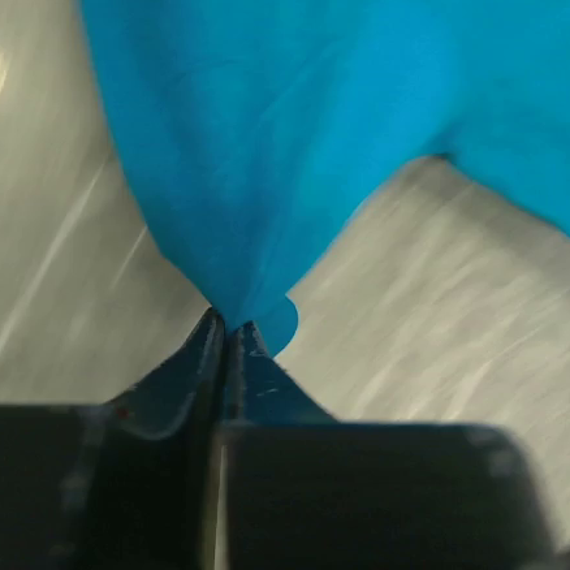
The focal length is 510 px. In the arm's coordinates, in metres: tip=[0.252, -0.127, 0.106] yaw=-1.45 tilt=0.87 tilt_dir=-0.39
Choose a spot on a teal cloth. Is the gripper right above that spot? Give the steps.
Teal cloth: pixel (275, 78)
Going straight down, the gripper lands at: (133, 270)
Error right in the picture ~ 0.062 m
Error up in the picture ~ 0.087 m
Picture right, in the arm's axes = (cos(yaw), sin(yaw)) = (cos(-1.45), sin(-1.45)) = (0.121, -0.993)
Picture up, in the arm's axes = (-sin(yaw), cos(yaw)) = (0.993, 0.121)
Move = error right * picture right + error up * picture up = 0.062 * (0.121, -0.993) + 0.087 * (0.993, 0.121) = (0.094, -0.051) m
New position = tip + move = (0.252, -0.127) + (0.094, -0.051) = (0.346, -0.178) m
Distance to move = sqrt(0.094**2 + (-0.051)**2) = 0.107 m
Lined up (within 0.02 m)? 0.107 >= 0.02, so no
